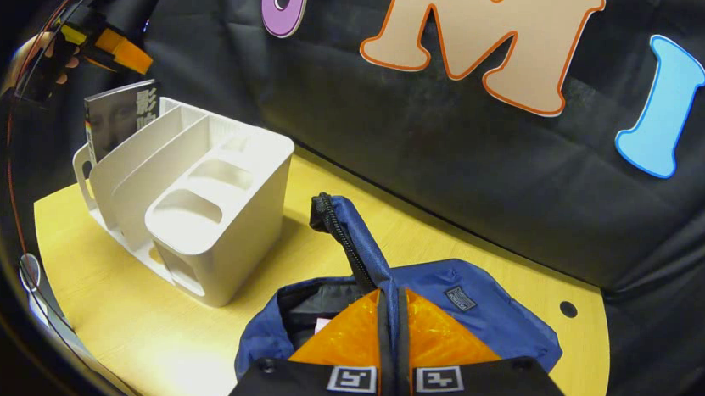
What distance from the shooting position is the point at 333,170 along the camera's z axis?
2.295 ft

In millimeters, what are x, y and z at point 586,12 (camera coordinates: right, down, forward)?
(334, -310, 185)

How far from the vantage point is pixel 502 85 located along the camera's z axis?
34.5cm

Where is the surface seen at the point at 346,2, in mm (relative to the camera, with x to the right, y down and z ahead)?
(-29, -396, 368)

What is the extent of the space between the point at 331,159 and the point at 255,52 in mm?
380

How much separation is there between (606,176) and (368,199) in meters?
0.524

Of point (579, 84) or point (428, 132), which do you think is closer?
point (579, 84)

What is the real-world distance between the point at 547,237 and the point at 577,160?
21.9cm

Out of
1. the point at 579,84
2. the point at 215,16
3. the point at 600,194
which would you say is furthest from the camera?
the point at 215,16

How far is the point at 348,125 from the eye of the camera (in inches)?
22.23

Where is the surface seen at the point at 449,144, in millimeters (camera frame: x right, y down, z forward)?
(178, -112, 469)

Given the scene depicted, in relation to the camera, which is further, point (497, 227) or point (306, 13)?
point (497, 227)

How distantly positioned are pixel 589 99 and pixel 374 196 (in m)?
0.522

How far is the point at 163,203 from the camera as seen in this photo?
273 mm

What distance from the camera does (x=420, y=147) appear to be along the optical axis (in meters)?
0.506

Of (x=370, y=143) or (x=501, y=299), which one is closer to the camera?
(x=501, y=299)

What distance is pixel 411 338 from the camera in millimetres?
92

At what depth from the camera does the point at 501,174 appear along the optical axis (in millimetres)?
449

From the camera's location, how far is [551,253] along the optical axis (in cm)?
49.4

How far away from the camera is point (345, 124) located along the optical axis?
0.566 meters

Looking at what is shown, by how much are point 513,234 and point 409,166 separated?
0.294 meters

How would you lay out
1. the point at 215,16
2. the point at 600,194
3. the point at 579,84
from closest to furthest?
the point at 579,84 → the point at 600,194 → the point at 215,16

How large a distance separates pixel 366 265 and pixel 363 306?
1.42 inches
